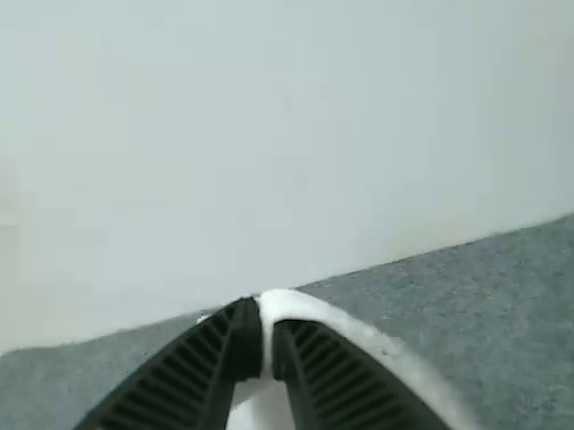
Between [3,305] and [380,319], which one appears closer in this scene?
[380,319]

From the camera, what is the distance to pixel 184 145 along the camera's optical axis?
0.566 m

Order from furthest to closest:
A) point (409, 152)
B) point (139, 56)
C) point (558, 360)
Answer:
point (409, 152) > point (139, 56) > point (558, 360)

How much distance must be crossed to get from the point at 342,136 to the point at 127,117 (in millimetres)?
232

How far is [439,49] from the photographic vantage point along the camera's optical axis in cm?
53.6

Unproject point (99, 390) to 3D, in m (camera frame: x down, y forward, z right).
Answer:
(0.200, 0.581, -0.213)

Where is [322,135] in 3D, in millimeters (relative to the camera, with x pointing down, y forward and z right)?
(-88, 571, 39)

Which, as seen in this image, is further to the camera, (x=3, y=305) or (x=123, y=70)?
(x=3, y=305)

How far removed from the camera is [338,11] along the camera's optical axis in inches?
20.20

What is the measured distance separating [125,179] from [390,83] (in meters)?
0.309

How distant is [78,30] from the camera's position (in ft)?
1.662

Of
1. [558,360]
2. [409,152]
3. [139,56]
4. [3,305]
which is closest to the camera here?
[558,360]

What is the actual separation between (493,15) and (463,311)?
0.306 meters

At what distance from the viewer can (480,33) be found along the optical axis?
0.531 metres

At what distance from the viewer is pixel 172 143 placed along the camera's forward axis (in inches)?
22.21

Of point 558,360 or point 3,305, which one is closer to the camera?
point 558,360

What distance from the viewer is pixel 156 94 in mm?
538

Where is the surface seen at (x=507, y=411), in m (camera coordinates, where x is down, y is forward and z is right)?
(0.168, 0.434, 0.188)

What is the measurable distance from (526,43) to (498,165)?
5.31 inches

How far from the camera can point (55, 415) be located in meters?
0.564

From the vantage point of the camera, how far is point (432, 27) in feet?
1.723

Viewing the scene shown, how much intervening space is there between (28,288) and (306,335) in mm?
617

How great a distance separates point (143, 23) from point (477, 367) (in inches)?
18.10
